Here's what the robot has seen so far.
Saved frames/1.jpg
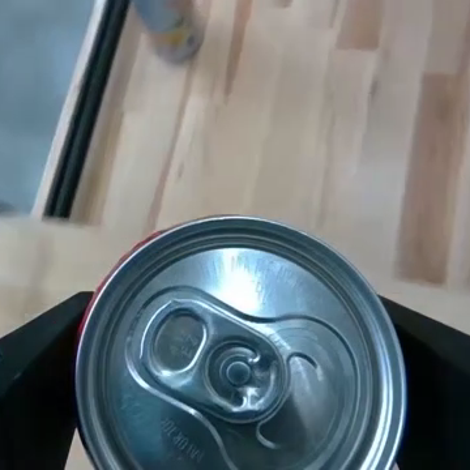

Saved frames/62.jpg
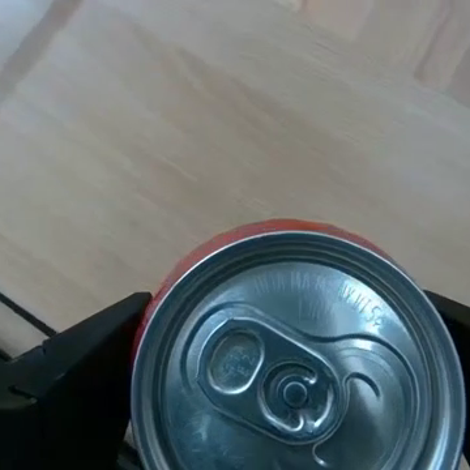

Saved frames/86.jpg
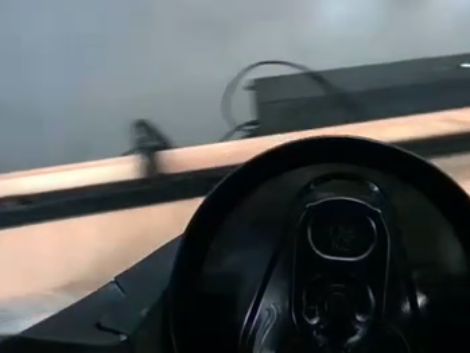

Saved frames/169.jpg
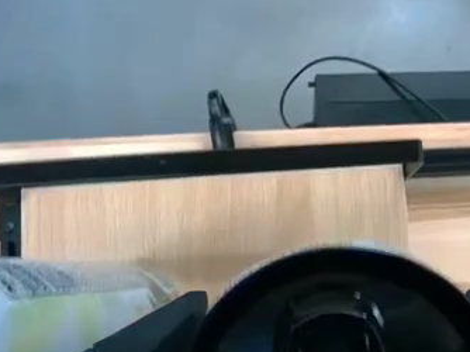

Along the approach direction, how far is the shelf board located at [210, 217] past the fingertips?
12.3 centimetres
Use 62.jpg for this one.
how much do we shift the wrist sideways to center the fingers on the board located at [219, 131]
2.4 centimetres to the left
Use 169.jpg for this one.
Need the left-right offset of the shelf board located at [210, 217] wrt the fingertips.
5.5 centimetres to the left
